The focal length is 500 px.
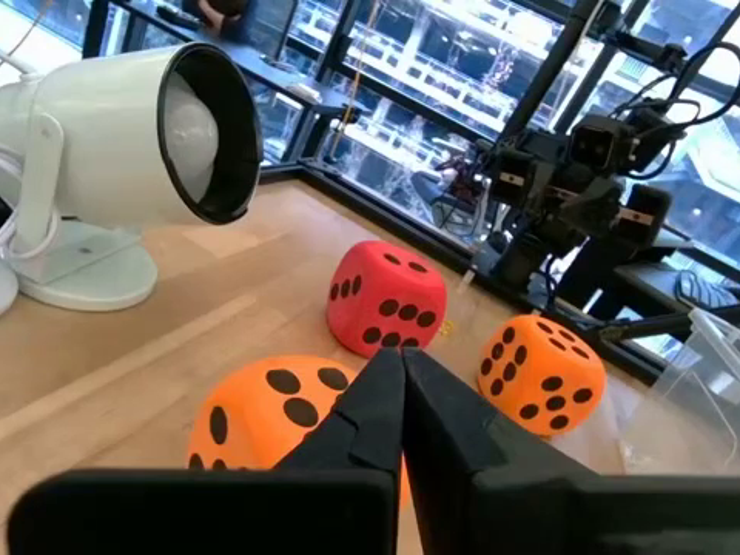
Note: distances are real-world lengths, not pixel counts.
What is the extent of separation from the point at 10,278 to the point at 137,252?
0.105 meters

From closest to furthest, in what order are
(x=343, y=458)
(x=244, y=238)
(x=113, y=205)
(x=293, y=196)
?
(x=343, y=458)
(x=113, y=205)
(x=244, y=238)
(x=293, y=196)

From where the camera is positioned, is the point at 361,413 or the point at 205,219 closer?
the point at 361,413

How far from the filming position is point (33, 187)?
297mm

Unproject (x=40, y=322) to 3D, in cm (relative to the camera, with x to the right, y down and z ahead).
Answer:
(-21.8, 3.0, 31.7)

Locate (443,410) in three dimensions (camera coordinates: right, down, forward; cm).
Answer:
(1.1, 2.0, 7.6)

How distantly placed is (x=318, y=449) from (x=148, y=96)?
259 millimetres

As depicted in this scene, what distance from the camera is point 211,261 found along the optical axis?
472 millimetres

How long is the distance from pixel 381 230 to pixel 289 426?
1.906 feet

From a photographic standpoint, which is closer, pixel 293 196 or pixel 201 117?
pixel 201 117

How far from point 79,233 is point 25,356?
14.2 cm

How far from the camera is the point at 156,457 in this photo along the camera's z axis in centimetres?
27.1

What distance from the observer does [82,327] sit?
0.330m

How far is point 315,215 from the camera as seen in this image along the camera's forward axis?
2.240ft

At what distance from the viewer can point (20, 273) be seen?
33.4 cm

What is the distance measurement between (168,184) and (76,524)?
0.275 meters

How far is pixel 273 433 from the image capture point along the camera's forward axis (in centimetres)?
21.2

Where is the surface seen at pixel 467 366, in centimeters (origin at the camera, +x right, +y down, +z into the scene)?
(9.9, 9.1, 51.5)

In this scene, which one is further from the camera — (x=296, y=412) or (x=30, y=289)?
(x=30, y=289)

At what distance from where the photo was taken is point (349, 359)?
43.7 cm

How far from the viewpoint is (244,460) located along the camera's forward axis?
21.4cm

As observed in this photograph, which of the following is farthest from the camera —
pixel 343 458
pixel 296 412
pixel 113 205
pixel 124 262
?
pixel 124 262

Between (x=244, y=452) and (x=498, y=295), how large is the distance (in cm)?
58.3
